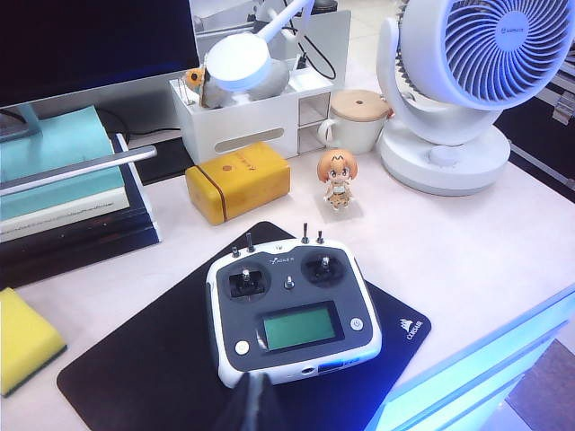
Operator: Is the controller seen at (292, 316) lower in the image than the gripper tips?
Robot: no
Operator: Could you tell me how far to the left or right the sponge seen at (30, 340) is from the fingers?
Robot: 26.3 cm left
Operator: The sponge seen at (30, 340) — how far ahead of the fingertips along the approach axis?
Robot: roughly 23.7 cm
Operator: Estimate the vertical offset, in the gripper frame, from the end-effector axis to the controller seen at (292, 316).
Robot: 21.5 cm down
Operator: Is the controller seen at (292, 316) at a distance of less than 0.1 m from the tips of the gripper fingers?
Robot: no
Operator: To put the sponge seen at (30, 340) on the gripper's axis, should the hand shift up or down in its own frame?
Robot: down
